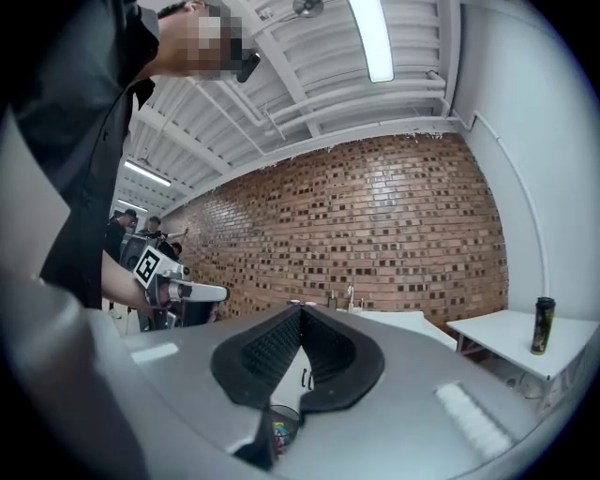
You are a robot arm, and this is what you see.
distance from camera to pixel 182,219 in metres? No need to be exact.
2.8 m

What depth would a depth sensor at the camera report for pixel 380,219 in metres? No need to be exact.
1.0 m

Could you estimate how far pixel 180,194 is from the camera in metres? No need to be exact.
3.1 m

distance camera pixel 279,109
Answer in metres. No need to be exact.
1.4 m

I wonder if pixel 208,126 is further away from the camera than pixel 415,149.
yep

